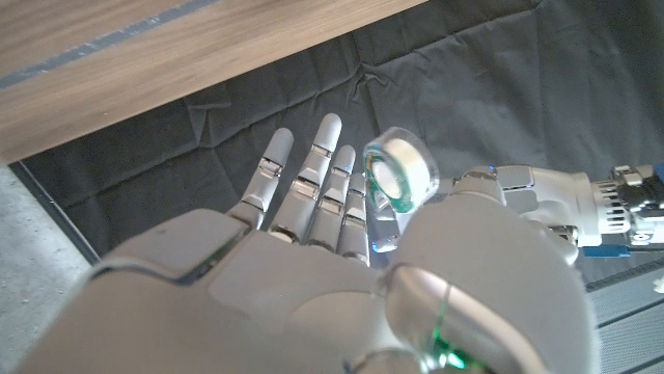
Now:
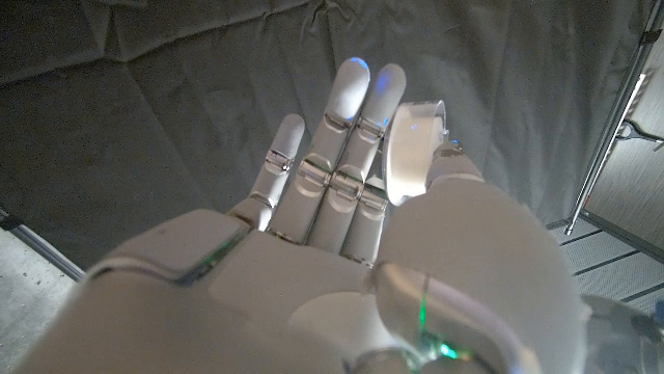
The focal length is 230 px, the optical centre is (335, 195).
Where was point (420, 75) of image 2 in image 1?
[458, 117]
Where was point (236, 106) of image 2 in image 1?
[294, 169]
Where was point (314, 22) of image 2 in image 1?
[356, 92]
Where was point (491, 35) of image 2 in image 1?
[524, 72]
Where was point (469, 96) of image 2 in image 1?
[514, 128]
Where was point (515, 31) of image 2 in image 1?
[548, 64]
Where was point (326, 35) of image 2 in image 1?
[367, 100]
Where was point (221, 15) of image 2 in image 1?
[283, 101]
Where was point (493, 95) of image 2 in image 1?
[540, 123]
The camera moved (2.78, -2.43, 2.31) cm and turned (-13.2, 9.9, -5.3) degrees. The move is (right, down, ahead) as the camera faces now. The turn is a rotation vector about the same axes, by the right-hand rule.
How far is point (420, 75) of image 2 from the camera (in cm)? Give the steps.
In image 1: (458, 117)
Lens distortion: small, but non-square pixels can throw off triangulation
Depth by eye ≈ 53.9 cm
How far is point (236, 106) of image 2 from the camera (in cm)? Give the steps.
In image 1: (294, 169)
Lens distortion: small, but non-square pixels can throw off triangulation
Depth by eye ≈ 49.9 cm
